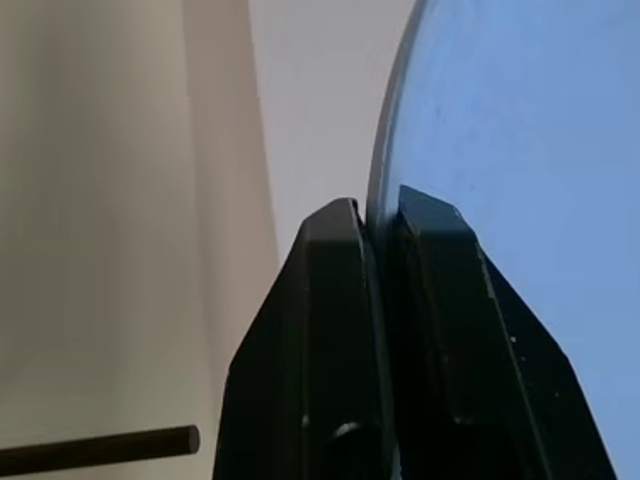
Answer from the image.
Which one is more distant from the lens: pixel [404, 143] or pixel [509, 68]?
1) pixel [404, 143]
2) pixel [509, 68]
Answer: 2) pixel [509, 68]
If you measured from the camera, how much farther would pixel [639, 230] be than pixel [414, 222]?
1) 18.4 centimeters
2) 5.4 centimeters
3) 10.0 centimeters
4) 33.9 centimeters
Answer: 2) 5.4 centimeters
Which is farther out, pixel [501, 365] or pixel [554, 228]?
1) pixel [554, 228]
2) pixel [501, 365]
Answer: 1) pixel [554, 228]
